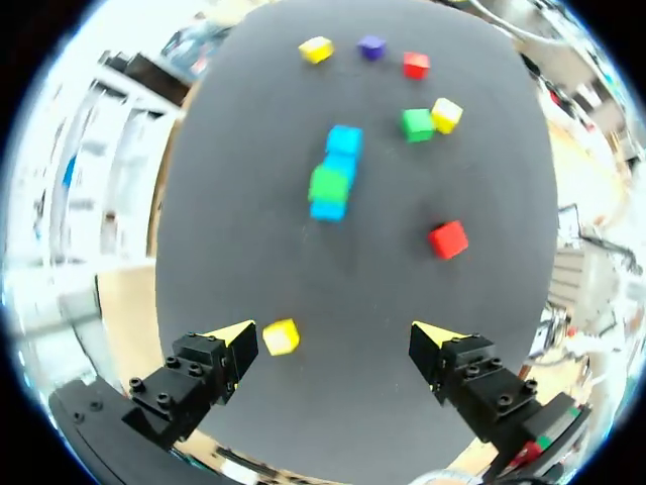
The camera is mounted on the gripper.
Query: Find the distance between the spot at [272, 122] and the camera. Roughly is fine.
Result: 25 centimetres
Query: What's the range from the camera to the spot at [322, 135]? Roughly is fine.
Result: 25 centimetres
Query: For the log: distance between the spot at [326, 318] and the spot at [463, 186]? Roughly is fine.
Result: 24 centimetres
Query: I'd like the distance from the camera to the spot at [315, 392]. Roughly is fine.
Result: 25 centimetres
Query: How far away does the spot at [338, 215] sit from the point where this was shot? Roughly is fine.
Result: 22 centimetres
